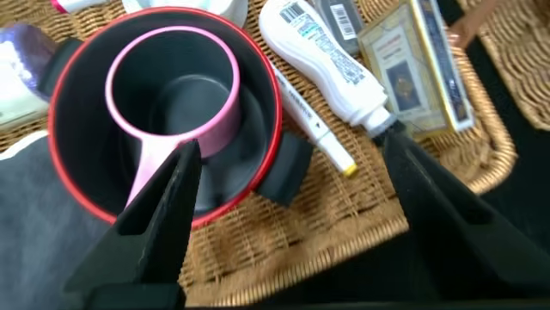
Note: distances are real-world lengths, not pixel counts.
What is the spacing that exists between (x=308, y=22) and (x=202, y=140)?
0.403 ft

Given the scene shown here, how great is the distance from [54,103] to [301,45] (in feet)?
0.559

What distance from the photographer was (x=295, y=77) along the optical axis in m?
0.249

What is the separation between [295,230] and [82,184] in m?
0.153

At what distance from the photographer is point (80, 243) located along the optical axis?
0.612ft

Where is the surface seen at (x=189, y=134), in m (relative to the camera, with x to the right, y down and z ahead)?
(-0.048, -0.011, 0.167)

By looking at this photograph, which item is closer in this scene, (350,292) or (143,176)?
(143,176)

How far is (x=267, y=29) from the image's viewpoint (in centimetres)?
21.8

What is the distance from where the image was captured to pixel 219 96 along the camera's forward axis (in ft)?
0.747

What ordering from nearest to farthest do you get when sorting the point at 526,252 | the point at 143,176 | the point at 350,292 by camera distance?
the point at 526,252
the point at 143,176
the point at 350,292

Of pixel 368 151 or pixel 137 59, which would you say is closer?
pixel 137 59

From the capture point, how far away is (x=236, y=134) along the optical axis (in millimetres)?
212

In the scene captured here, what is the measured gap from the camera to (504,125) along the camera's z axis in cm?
24.9

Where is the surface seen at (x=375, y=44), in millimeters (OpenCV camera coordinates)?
(83, -85, 216)

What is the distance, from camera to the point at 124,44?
190 millimetres

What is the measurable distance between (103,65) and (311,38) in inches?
5.93

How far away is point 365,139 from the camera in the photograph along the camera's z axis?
240 mm
